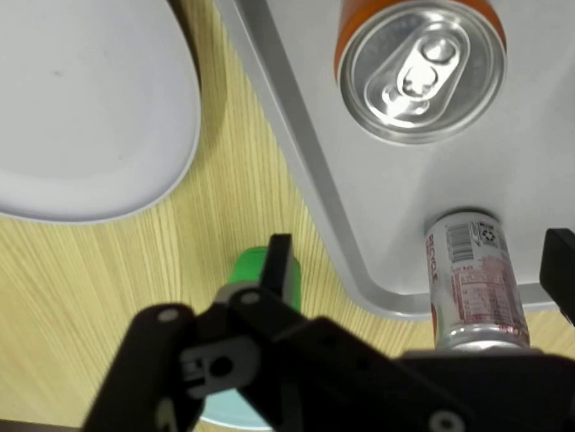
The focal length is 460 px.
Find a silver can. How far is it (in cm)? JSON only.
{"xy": [479, 279], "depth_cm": 28.8}
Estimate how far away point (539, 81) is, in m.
0.261
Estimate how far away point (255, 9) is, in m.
0.236
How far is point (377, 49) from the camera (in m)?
0.146
